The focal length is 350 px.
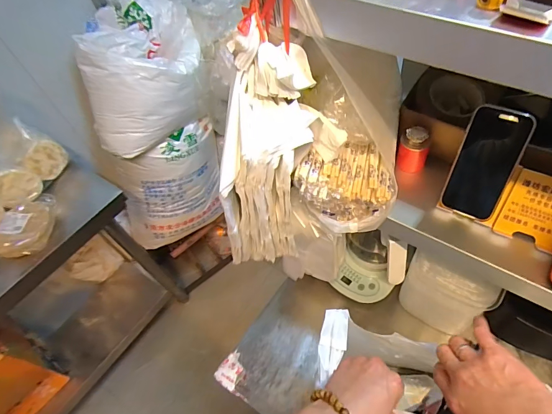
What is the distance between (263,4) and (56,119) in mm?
1034

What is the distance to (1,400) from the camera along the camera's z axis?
3.754 feet

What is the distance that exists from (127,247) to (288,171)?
101.9cm

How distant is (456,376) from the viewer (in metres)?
0.336

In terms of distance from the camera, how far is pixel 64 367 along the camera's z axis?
133.4 centimetres

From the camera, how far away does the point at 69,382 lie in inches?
53.33

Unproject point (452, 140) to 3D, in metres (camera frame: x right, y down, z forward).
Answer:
(0.268, -0.100, 0.500)

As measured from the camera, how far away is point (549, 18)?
238 mm

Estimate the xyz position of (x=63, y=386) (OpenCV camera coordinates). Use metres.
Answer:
(-0.759, 0.648, 1.331)

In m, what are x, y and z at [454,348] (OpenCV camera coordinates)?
(0.198, 0.156, 0.365)

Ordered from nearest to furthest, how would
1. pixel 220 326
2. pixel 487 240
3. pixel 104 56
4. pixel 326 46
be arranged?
pixel 326 46 → pixel 487 240 → pixel 104 56 → pixel 220 326

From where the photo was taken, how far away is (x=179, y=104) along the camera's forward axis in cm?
106.0

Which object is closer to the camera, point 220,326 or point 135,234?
point 135,234

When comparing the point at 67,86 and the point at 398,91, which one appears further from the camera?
the point at 67,86

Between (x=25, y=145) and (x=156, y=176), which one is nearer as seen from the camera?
(x=25, y=145)

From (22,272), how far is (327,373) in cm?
87.0

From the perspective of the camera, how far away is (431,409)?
0.382m

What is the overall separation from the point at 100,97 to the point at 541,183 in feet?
3.511

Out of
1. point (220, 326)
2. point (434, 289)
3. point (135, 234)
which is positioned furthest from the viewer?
point (220, 326)

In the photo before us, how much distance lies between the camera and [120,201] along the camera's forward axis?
3.420 feet

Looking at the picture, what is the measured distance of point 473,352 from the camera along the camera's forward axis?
346 millimetres

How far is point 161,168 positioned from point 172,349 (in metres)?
0.885

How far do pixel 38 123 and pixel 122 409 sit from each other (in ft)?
3.777
